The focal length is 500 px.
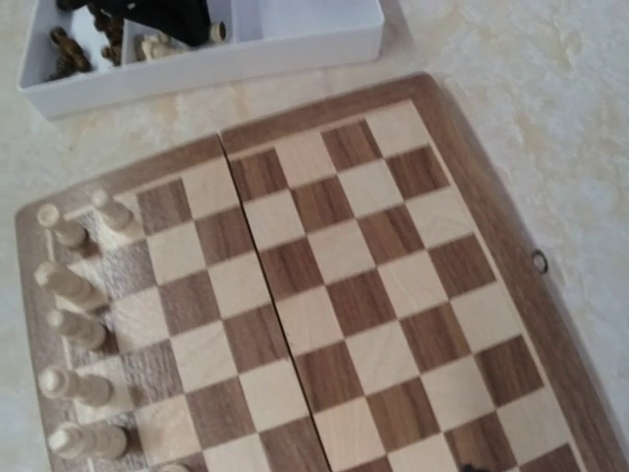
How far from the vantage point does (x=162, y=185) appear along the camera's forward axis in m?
0.296

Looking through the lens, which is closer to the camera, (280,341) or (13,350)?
(280,341)

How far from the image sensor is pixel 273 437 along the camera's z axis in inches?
9.39

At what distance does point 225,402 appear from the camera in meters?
0.246

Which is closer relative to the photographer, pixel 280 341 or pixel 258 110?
pixel 280 341

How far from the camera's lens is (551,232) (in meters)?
0.298

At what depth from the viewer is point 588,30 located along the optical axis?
1.184 ft

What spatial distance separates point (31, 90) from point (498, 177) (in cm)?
32.7

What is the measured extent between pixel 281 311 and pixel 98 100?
0.215m

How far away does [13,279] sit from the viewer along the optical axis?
0.306 meters

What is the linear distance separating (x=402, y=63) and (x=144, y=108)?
191 mm

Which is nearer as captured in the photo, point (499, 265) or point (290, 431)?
point (290, 431)

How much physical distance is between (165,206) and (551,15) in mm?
336

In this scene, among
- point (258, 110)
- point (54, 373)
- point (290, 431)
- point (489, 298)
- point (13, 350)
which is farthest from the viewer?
point (258, 110)

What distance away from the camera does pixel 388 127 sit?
11.93 inches

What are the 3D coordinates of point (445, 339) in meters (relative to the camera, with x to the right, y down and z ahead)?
(0.070, 0.054, 0.253)

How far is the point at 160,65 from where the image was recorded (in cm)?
32.4

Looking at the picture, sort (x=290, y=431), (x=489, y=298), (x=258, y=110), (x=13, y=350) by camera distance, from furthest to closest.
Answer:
(x=258, y=110), (x=13, y=350), (x=489, y=298), (x=290, y=431)

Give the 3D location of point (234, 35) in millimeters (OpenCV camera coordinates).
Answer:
(-58, -153, 367)

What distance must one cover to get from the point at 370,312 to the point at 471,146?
4.78 inches

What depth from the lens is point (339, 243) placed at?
10.86 inches

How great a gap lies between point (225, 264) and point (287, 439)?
0.099 meters

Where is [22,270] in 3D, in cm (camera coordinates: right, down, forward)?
(-17.6, 2.1, 28.1)
